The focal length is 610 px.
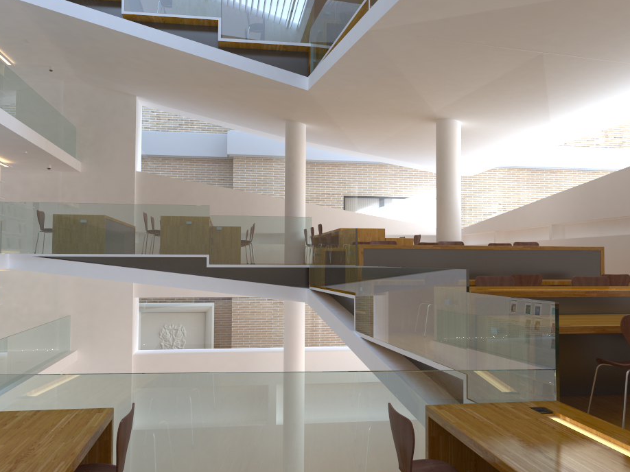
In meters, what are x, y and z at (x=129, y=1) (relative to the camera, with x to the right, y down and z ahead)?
(-2.88, -3.65, 9.50)

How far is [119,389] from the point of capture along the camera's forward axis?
3.21 metres

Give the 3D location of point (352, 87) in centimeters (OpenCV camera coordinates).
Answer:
(57, -226, 926)

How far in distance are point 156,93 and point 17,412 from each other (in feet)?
35.2

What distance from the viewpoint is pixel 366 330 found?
266 inches

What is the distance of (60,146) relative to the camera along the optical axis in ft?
40.0

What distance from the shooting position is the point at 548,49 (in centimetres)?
679

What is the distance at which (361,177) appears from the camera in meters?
14.7

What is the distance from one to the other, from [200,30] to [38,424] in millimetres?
8240

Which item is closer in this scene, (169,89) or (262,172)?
(169,89)

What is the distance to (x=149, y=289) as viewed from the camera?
1368cm

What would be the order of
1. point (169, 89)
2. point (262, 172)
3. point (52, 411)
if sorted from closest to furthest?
point (52, 411)
point (169, 89)
point (262, 172)

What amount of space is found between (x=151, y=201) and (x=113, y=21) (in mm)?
5037

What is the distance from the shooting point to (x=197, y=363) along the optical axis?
13.8m

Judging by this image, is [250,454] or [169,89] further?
[169,89]

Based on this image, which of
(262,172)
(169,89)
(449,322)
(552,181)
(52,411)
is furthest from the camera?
(262,172)

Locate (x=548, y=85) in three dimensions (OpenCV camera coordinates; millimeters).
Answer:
(3086, -1989, 8003)

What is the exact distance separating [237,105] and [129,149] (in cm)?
305

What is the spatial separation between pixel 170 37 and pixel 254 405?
304 inches

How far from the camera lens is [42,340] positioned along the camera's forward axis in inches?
443

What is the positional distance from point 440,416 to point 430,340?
6.83 ft

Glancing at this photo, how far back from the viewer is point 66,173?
13410 millimetres

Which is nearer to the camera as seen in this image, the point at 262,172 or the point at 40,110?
the point at 40,110
